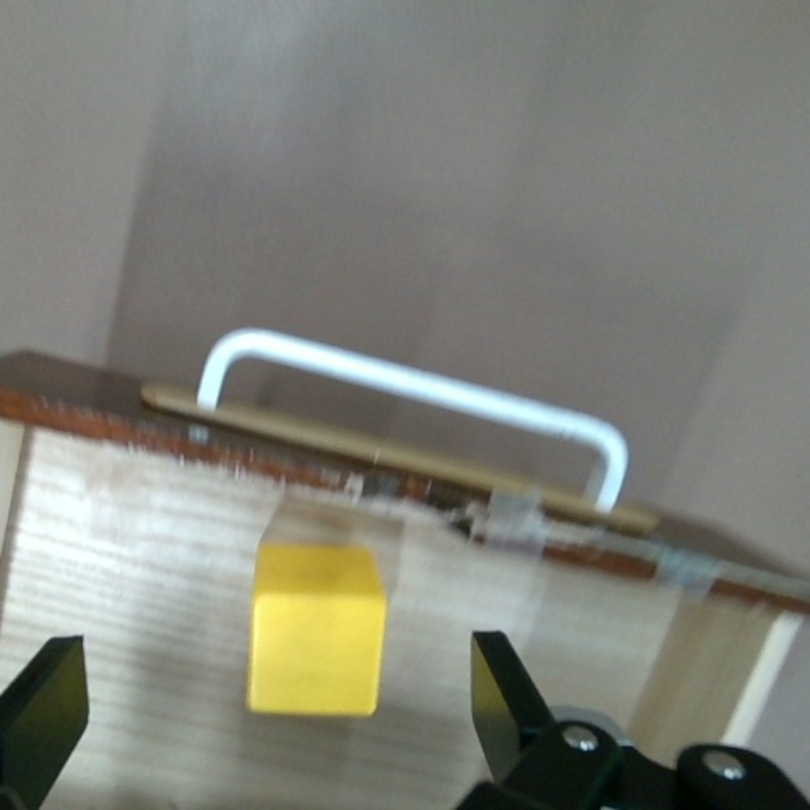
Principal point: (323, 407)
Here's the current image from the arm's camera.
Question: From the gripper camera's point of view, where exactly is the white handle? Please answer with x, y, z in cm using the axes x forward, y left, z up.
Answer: (23.8, -3.3, 0.7)

